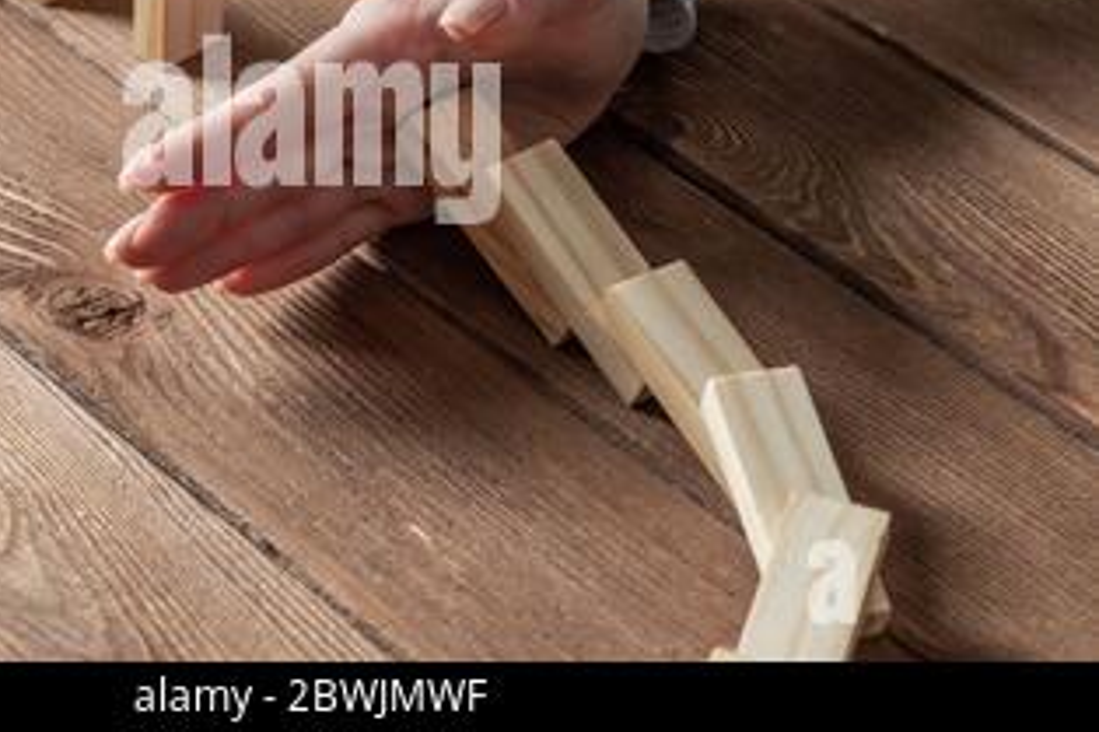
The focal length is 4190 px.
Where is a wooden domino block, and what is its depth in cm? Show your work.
Location: (775, 460)
Opposite edges: (733, 376), (866, 632)
Apparent size = sqrt((866 - 733)^2 + (632 - 376)^2) = 288 px
True size ≈ 7.5 cm
Depth = focal length * true size / apparent size = 4190 * 7.5 / 288 = 109.1 cm
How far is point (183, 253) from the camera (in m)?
1.127
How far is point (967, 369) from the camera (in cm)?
113.2
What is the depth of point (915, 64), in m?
1.230
